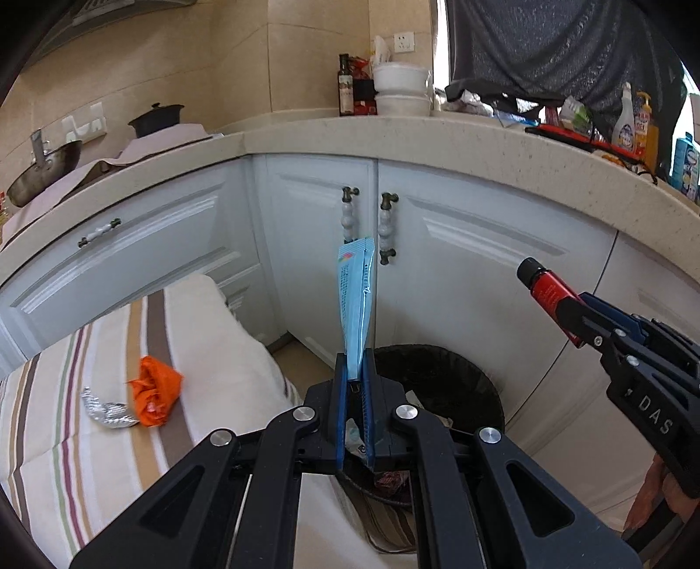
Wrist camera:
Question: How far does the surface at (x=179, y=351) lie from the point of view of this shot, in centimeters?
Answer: 22.0 cm

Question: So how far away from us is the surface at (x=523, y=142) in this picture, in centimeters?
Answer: 19.2 cm

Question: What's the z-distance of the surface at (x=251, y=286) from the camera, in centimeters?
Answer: 77.0 cm

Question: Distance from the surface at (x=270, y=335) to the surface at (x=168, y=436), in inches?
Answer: 30.9 in

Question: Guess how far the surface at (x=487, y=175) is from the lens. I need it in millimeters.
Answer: 240 mm

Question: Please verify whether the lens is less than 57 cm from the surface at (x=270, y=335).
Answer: nope

